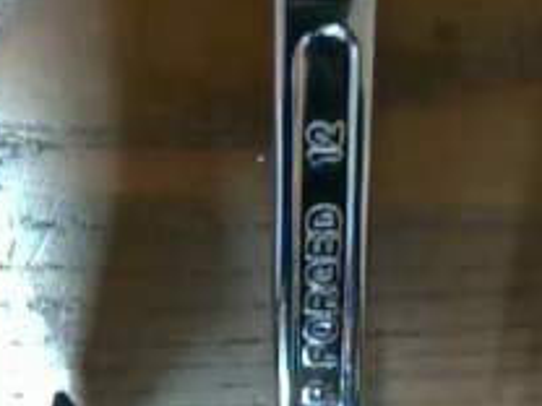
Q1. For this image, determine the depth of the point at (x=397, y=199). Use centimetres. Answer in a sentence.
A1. I'd say 9.4 cm.

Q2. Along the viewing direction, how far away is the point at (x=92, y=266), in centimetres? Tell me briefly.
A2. Maybe 9.6 cm.

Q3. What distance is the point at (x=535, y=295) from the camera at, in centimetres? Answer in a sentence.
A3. It's roughly 10.0 cm from the lens.

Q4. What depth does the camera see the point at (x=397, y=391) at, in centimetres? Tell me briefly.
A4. 10.5 cm or so.

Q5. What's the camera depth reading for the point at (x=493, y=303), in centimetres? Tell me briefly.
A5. Roughly 10.0 cm from the viewpoint.

